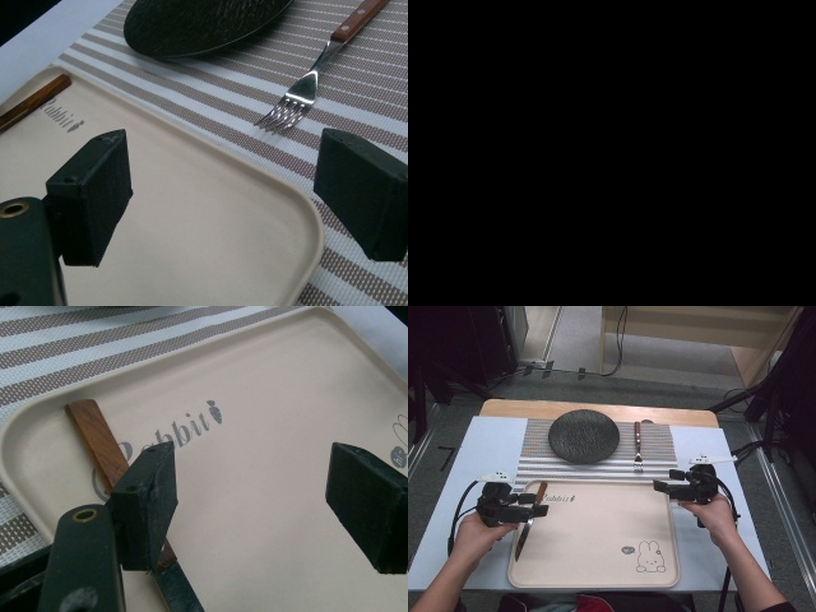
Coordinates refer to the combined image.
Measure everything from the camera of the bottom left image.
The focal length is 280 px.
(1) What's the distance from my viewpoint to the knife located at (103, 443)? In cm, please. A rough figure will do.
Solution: I'd estimate 14cm.
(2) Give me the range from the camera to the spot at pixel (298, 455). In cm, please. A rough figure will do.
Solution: I'd say 20cm.
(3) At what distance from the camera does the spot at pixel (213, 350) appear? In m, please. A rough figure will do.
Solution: The depth is 0.22m.
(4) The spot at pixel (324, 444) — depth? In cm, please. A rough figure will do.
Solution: 22cm, roughly.
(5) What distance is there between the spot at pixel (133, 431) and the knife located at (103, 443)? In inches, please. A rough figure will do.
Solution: Just about 1in.
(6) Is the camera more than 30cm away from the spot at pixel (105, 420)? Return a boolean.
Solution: False
